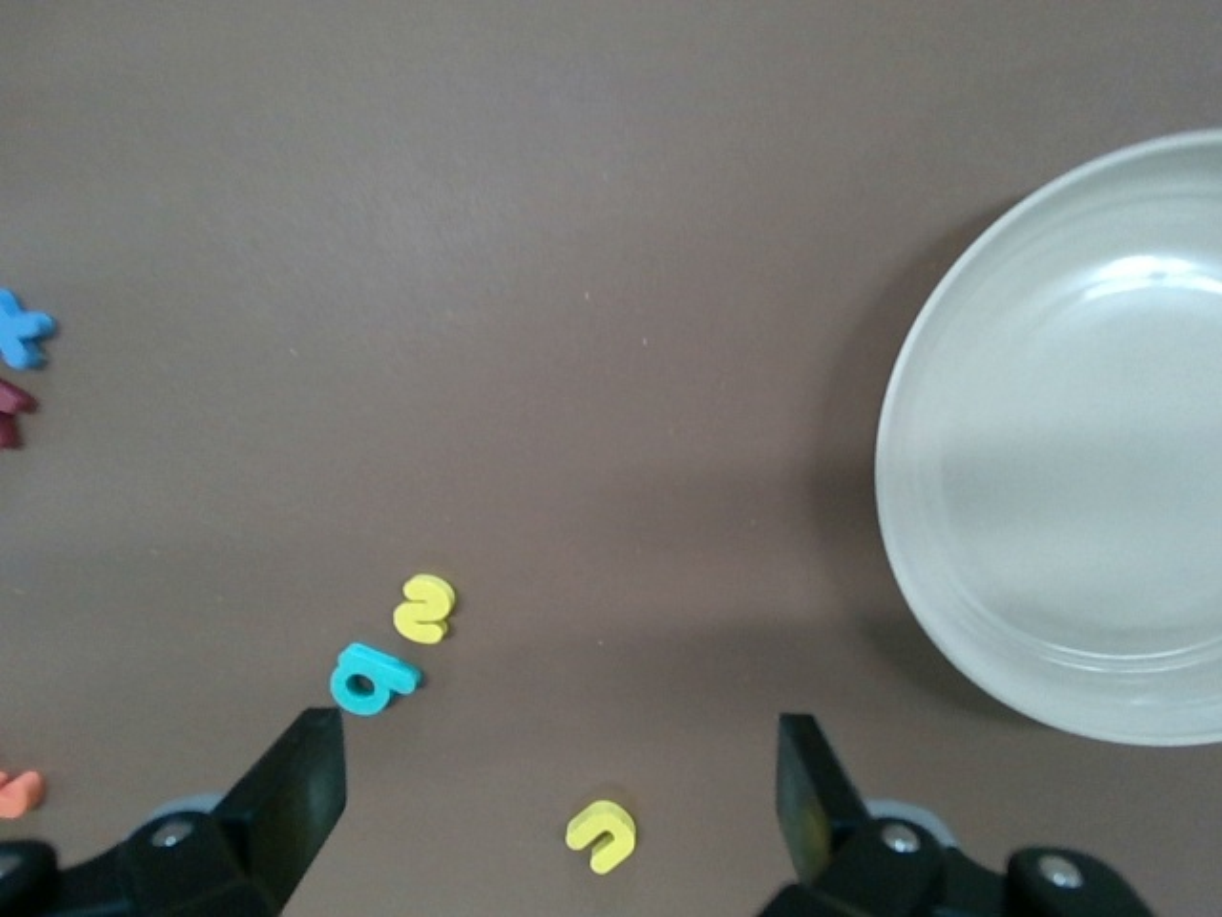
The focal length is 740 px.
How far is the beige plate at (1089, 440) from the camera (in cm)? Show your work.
Real size ≈ 18.1 cm
Edge pixels: (1048, 184), (1048, 723)
Size in the image = 723 - 184 = 539 px
Depth = focal length * real size / size in the image = 740 * 18.1 / 539 = 24.8 cm
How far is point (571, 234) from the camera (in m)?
0.265
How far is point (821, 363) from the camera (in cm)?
26.5
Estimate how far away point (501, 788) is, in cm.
30.2
